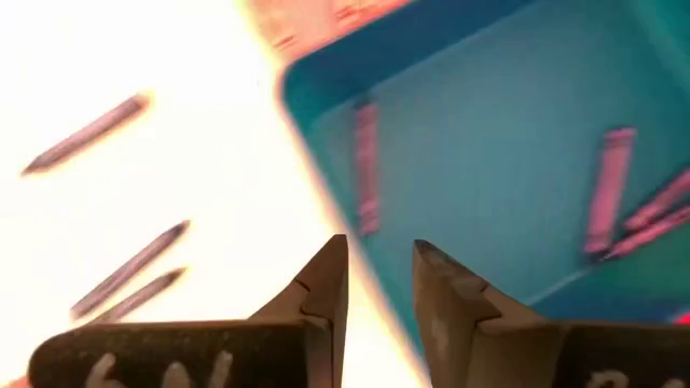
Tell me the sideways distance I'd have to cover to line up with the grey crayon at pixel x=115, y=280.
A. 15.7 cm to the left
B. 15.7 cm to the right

A. 15.7 cm to the left

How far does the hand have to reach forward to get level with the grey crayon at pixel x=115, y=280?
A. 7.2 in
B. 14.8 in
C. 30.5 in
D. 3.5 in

D. 3.5 in

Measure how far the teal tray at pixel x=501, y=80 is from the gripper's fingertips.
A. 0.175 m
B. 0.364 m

A. 0.175 m

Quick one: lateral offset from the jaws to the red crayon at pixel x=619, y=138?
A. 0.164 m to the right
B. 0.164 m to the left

A. 0.164 m to the right

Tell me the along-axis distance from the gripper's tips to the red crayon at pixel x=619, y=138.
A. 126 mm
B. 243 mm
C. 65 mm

A. 126 mm

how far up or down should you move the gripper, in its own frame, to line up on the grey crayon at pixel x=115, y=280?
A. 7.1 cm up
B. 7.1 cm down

B. 7.1 cm down

